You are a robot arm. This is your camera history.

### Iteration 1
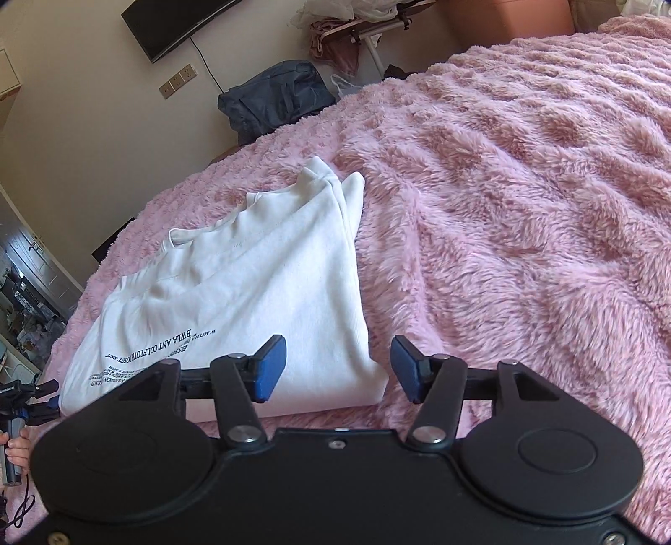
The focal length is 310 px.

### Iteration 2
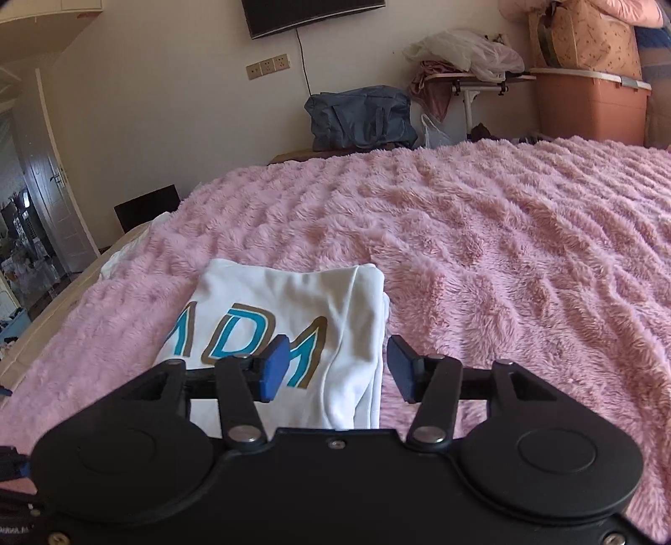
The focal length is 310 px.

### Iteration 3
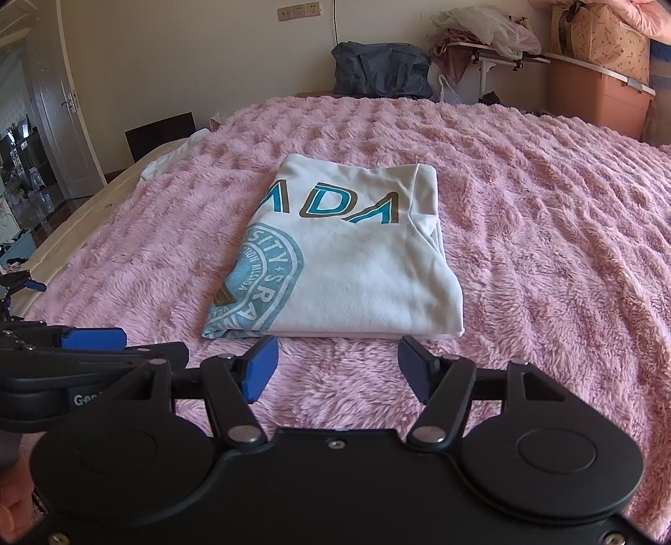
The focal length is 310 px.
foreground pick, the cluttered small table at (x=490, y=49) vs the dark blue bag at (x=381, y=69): cluttered small table
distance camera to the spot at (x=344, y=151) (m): 0.58
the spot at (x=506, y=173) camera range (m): 0.49
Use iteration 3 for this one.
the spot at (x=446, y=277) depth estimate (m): 0.28
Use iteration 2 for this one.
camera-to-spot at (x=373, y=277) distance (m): 0.30
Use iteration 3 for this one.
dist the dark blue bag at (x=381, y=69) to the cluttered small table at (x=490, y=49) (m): 0.58
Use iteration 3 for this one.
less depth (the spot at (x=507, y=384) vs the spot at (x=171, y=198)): spot at (x=507, y=384)
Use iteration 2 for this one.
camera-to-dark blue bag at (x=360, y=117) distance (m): 1.38
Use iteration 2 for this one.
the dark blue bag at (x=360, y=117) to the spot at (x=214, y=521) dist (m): 1.56
